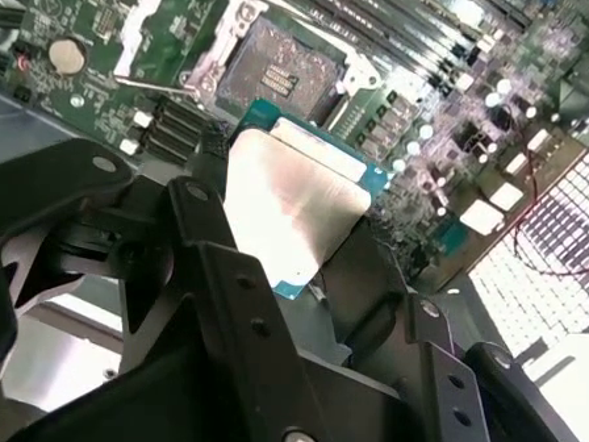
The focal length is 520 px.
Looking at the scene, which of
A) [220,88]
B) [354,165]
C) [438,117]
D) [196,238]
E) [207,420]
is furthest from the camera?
[438,117]

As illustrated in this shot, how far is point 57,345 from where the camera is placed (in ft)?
1.286

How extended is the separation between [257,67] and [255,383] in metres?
0.264

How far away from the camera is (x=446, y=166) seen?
34.7 cm

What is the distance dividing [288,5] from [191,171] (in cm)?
20.1

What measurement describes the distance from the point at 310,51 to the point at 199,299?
248 mm

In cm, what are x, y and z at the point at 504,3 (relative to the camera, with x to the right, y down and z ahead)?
(11.4, -11.9, 29.7)

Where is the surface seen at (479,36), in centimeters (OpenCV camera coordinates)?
(10.3, -10.4, 30.4)

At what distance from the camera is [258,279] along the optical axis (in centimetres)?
8.9

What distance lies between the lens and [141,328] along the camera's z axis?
0.314 ft

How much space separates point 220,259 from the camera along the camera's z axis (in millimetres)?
87

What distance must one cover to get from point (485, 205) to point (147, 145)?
21.2 cm

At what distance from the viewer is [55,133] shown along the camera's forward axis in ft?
0.998

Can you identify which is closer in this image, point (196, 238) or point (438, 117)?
point (196, 238)

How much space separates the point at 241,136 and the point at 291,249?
0.126 ft

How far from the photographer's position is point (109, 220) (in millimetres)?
98

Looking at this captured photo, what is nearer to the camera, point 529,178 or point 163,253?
point 163,253

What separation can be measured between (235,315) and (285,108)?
0.254m

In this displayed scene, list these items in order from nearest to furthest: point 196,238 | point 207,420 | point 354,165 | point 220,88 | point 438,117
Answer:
1. point 207,420
2. point 196,238
3. point 354,165
4. point 220,88
5. point 438,117

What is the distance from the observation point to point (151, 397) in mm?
67

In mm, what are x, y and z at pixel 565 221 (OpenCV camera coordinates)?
(147, 1, 296)

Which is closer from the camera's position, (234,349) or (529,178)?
(234,349)

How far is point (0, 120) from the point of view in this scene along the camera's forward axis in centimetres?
28.3
